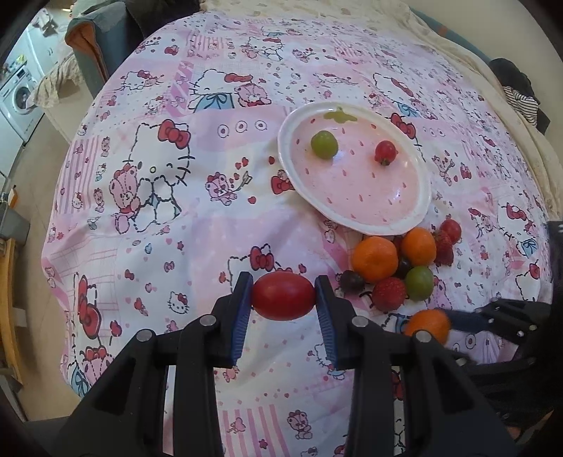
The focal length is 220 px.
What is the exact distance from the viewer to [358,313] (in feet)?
0.552

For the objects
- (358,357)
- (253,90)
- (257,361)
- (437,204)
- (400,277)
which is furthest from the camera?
(253,90)

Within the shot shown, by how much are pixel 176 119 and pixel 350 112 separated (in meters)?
0.230

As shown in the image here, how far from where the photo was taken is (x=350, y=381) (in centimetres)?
12.7

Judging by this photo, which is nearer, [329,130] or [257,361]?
[257,361]

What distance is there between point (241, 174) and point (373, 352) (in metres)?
0.201

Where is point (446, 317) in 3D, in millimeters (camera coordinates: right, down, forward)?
(136, 76, 130)

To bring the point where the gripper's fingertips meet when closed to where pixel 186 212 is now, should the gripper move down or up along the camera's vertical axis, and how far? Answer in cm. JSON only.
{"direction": "up", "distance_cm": 4.7}

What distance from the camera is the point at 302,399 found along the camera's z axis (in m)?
0.119

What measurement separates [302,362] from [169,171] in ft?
0.710

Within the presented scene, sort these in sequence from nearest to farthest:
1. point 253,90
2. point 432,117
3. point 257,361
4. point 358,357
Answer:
1. point 358,357
2. point 257,361
3. point 253,90
4. point 432,117

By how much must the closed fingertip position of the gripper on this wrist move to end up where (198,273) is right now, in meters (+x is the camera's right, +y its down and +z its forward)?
(-0.067, 0.004, 0.032)

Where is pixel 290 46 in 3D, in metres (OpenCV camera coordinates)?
(0.016, -0.389, 0.350)

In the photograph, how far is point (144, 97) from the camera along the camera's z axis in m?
0.211

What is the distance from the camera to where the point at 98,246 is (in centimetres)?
14.7

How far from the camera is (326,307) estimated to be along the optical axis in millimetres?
89

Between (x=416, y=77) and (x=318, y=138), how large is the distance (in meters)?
0.433

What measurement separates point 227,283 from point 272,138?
0.163 metres

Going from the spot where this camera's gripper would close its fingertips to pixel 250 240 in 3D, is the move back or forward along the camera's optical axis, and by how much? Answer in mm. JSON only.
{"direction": "forward", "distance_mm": 47}

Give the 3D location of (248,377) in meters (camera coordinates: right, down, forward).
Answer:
(-0.027, 0.120, 0.140)

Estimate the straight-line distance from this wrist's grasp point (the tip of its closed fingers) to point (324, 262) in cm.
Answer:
7.1

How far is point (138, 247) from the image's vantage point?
147 millimetres

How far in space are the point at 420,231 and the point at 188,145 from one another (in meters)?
0.257

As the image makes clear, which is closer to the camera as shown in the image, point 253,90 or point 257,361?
point 257,361

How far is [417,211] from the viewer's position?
21.2 centimetres

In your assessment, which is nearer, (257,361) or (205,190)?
(257,361)

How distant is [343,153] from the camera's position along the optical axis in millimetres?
256
